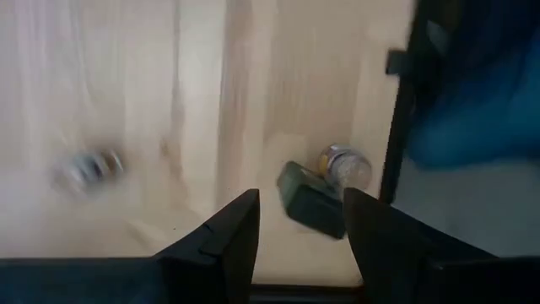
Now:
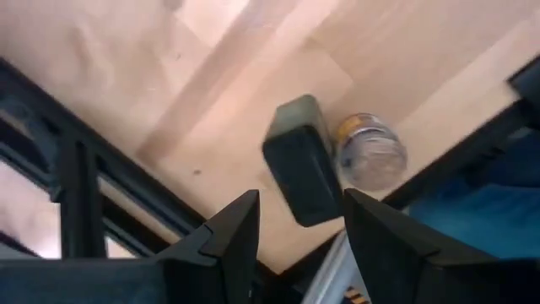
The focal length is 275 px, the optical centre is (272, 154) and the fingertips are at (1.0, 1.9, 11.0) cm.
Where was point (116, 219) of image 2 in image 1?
out of view
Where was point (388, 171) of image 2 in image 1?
[361, 173]
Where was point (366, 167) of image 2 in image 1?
[348, 180]
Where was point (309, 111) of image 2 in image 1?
[297, 175]
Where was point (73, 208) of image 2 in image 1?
out of view
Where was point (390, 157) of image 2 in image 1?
[357, 166]
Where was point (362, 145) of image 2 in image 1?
[338, 169]
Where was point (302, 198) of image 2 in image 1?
[327, 222]
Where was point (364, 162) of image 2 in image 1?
[345, 179]
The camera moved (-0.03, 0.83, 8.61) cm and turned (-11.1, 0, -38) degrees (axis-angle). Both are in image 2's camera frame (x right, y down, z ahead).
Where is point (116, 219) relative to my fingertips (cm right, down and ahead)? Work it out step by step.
Match in image 1: out of view, so can't triangulate
Depth ≈ 25.9 cm
Right of the camera = (x - centre x) * depth / focal length = (116 - 272) * 25.9 / 275 = -14.7 cm
Down from the camera = (y - centre y) * depth / focal length = (219 - 154) * 25.9 / 275 = 6.1 cm
Offset = (right, down, depth) - fingertips = (-14.7, 6.1, 25.9) - (1.0, 1.9, 11.0) = (-15.7, 4.2, 14.9) cm
Would the fingertips close on that exact spot? no
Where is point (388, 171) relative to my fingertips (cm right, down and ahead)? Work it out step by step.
Match in image 1: (361, 173)
Lens distortion: small
With the camera's turn undone = (361, 173) rotated by (11.1, 0, 38) degrees = (346, 174)
Disparity in x = 346 - 388 = -42 px
Pixels from centre = 346 - 272 = 74 px
Depth = (focal length * move right - pixels from centre * move ahead) / disparity = (275 * (-0.03) - 74 * 8.61) / (-42) = (-8.25 - 637.14) / (-42) = -645.39 / (-42) = 15.4 cm
Right of the camera = (x - centre x) * depth / focal length = (388 - 272) * 15.4 / 275 = 6.5 cm
Down from the camera = (y - centre y) * depth / focal length = (171 - 154) * 15.4 / 275 = 1.0 cm
Offset = (right, down, depth) - fingertips = (6.5, 1.0, 15.4) - (1.0, 1.9, 11.0) = (5.5, -0.9, 4.4) cm
Would the fingertips close on that exact spot? no
